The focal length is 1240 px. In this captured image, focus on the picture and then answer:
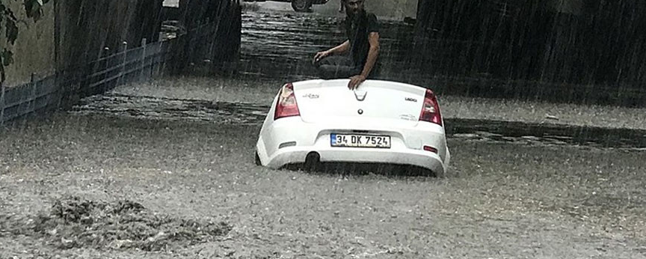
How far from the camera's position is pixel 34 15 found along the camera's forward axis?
14.5 meters

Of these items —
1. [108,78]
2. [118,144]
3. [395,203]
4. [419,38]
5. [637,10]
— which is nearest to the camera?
[395,203]

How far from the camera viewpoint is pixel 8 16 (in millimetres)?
14179

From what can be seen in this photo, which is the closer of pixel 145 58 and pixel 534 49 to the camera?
pixel 145 58

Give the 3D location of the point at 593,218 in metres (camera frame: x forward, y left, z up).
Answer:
(9.19, -2.01, -0.66)

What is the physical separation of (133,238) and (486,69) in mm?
18702

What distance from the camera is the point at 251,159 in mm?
11897

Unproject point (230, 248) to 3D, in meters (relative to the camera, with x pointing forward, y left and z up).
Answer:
(7.51, 0.56, -0.72)

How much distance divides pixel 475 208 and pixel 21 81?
820 centimetres

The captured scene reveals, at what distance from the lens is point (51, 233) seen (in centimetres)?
766

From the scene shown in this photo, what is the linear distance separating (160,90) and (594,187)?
31.1 ft

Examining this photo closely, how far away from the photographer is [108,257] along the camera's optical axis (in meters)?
7.16

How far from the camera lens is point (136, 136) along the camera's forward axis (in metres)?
13.4

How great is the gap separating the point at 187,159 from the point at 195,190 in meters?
2.13

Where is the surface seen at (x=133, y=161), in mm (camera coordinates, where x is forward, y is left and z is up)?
(11466, 1756, -294)

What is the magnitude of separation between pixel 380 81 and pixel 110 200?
125 inches

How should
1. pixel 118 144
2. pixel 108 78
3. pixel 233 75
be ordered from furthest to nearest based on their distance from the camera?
pixel 233 75, pixel 108 78, pixel 118 144

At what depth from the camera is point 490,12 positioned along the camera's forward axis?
3464cm

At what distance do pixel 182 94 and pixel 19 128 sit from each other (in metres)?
5.37

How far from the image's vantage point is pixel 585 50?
25178 mm

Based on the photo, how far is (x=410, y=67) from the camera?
2562cm

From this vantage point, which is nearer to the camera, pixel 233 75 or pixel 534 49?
pixel 233 75

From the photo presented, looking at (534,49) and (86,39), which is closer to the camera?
(86,39)
